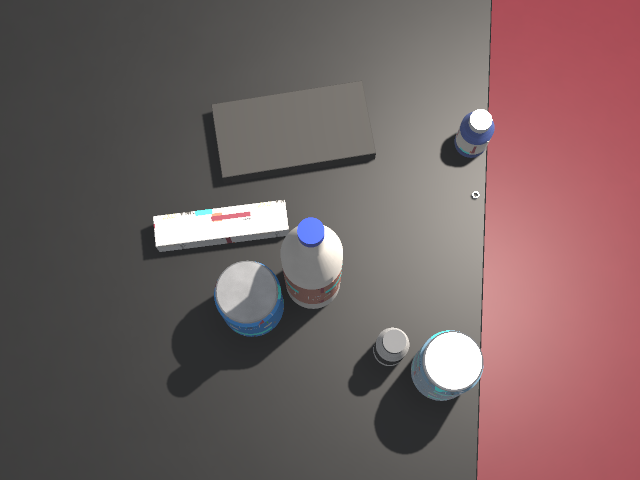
**Question:** What's the z-distance of the jar located at [447, 365] from the camera (m)? Tell me briefly.
**Answer:** Depth: 1.18 m.

**Question:** What's the z-distance of the bottle located at [312, 263] from the camera (m)? Tell me briefly.
**Answer:** Depth: 1.12 m.

**Question:** What's the z-distance of the point at [356, 246] from the camera (m)? Tell me briefly.
**Answer:** Depth: 1.35 m.

**Question:** What's the z-distance of the box located at [293, 131] from the camera (m)? Tell me briefly.
**Answer:** Depth: 1.36 m.

**Question:** What's the z-distance of the point at [536, 154] from the camera (m)? Tell me briefly.
**Answer:** Depth: 2.24 m.

**Question:** What's the z-distance of the point at [300, 262] from the camera (m)? Tell me briefly.
**Answer:** Depth: 1.12 m.

**Question:** The point at [487, 333] nearer to the lens than the point at [300, 134]?
**Answer:** No.

**Question:** Estimate the real-world distance between the bottle located at [312, 263] and the jar located at [447, 365]. (in m) Tell me briefly.
**Answer:** Roughly 0.22 m in a straight line.

